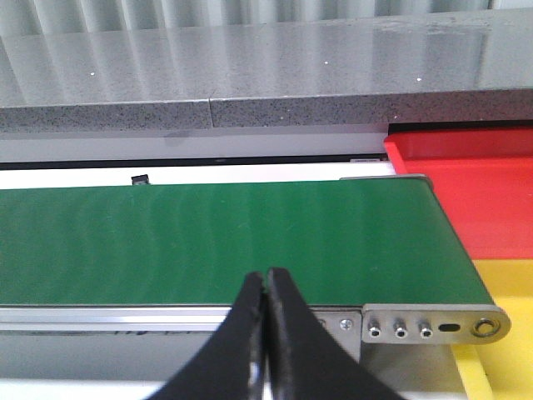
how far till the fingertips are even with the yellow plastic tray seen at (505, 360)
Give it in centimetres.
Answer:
about 12.1 centimetres
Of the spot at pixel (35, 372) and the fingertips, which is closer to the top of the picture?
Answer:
the fingertips
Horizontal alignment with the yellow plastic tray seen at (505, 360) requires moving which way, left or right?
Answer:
right
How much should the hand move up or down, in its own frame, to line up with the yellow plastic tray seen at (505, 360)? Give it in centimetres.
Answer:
down by 13.2 centimetres
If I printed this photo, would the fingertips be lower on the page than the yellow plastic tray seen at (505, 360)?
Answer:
no
